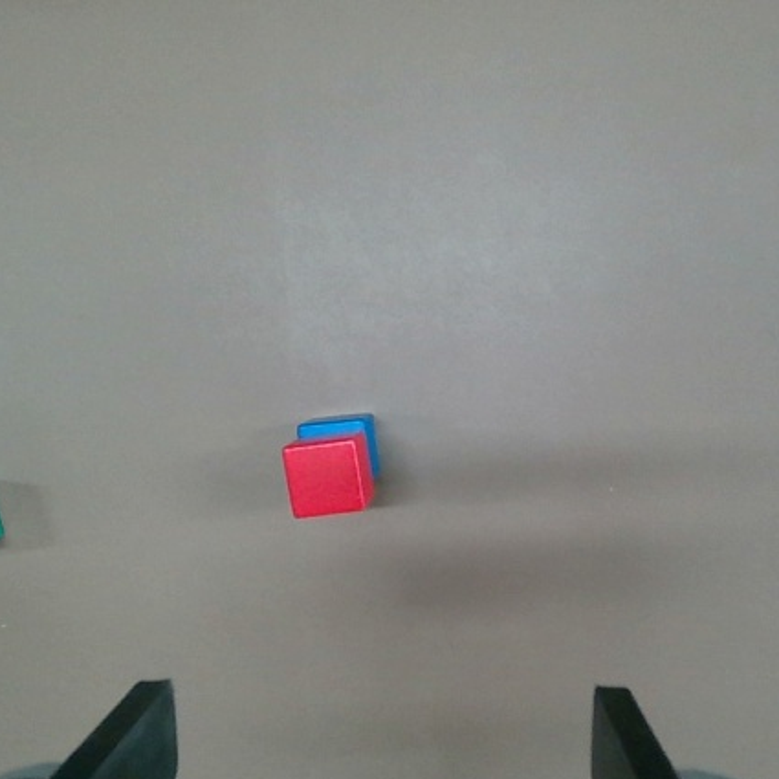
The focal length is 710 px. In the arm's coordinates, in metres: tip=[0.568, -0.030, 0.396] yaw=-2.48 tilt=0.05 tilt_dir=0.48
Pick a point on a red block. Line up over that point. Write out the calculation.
Red block: pixel (329, 468)
Where the gripper would land: (443, 464)
Error right in the picture ~ -0.072 m
Error up in the picture ~ 0.012 m
Picture right, in the arm's axes = (cos(yaw), sin(yaw)) = (cos(-2.48), sin(-2.48)) = (-0.789, -0.614)
Picture up, in the arm's axes = (-sin(yaw), cos(yaw)) = (0.614, -0.789)
Move = error right * picture right + error up * picture up = -0.072 * (-0.789, -0.614) + 0.012 * (0.614, -0.789) = (0.064, 0.035) m
Goal = tip + move = (0.568, -0.030) + (0.064, 0.035) = (0.632, 0.005) m
Length of the move = sqrt(0.064**2 + 0.035**2) = 0.073 m
Lined up before moving (within 0.02 m)? 0.073 >= 0.02, so no
